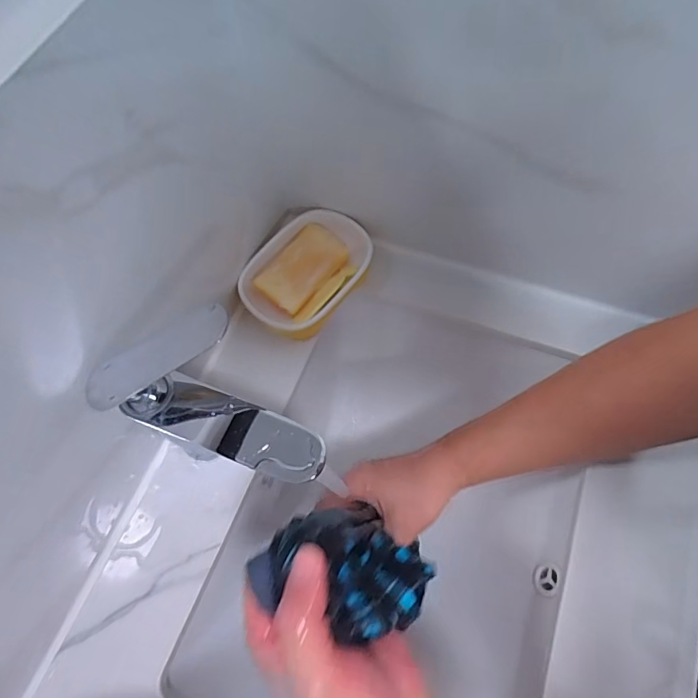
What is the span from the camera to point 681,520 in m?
0.399

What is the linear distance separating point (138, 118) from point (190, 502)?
0.320m

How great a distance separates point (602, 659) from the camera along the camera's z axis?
366 millimetres

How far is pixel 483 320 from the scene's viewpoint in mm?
489

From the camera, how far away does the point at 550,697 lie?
0.360 meters

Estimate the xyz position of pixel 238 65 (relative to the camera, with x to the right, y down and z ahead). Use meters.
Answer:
(-0.086, -0.221, 0.363)

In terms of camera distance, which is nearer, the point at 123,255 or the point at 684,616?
the point at 123,255

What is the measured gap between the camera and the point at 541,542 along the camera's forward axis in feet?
1.535

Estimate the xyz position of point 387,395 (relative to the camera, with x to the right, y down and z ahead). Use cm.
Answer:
(4.9, 5.9, 58.5)

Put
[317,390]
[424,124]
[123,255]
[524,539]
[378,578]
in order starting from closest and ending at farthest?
[378,578]
[123,255]
[424,124]
[524,539]
[317,390]

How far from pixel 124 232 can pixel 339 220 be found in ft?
0.811

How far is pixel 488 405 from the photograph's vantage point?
54.7 cm

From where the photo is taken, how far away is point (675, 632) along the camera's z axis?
14.54 inches

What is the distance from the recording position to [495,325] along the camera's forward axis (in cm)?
48.7

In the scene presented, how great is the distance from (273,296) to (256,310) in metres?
0.029

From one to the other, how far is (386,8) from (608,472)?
41.1cm

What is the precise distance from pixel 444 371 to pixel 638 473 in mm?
217

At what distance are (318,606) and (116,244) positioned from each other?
0.830 ft

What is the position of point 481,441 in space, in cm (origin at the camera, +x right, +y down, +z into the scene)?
(11.4, 7.9, 40.0)

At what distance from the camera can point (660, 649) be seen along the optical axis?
36.6 cm

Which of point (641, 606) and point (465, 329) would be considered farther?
point (465, 329)

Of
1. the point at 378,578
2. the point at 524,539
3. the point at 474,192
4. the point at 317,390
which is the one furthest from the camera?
the point at 317,390

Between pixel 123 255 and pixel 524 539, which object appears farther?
pixel 524 539
